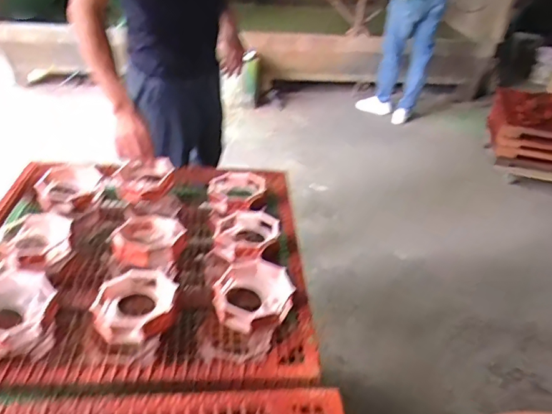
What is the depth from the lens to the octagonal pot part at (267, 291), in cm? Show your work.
Edges: (212, 289), (295, 289)
Real size parallel to the image plane ≈ 13.5 cm
Size in the image = 295 − 212 = 83 px
Focal length ≈ 470 px
Distance = focal length × real size / size in the image = 470 × 13.5 / 83 = 76.4 cm
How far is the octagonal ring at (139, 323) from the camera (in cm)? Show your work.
Edges: (88, 310), (176, 310)
Real size parallel to the image plane ≈ 13.5 cm
Size in the image = 176 − 88 = 88 px
Distance = focal length × real size / size in the image = 470 × 13.5 / 88 = 72.1 cm
